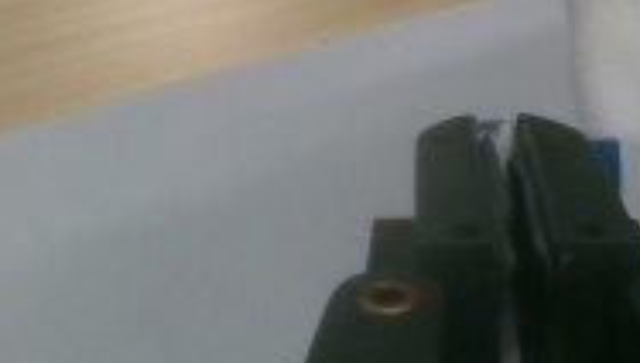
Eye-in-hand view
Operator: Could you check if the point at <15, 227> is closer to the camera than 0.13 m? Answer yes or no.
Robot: No.
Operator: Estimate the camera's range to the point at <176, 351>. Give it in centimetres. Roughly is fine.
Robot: The camera is 19 cm from the point at <176, 351>.
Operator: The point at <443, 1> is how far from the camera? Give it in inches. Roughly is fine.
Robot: Depth: 13 in.
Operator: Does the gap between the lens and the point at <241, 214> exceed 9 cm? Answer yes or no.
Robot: Yes.
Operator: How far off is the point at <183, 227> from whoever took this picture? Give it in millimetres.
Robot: I'd say 215 mm.
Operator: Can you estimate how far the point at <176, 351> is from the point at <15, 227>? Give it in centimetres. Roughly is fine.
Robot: My estimate is 6 cm.
